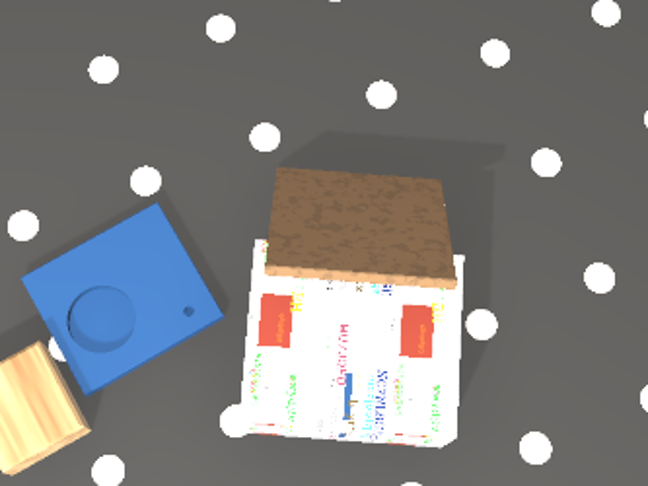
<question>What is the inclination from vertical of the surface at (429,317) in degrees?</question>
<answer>90</answer>
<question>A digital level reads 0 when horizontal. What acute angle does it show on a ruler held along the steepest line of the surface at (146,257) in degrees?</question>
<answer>0</answer>
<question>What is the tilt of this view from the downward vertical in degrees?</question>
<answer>14</answer>
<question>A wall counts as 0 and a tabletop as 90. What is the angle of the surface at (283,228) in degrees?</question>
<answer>41</answer>
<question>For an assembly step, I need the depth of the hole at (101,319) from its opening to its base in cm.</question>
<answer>0.6</answer>
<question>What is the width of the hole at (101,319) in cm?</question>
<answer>2.9</answer>
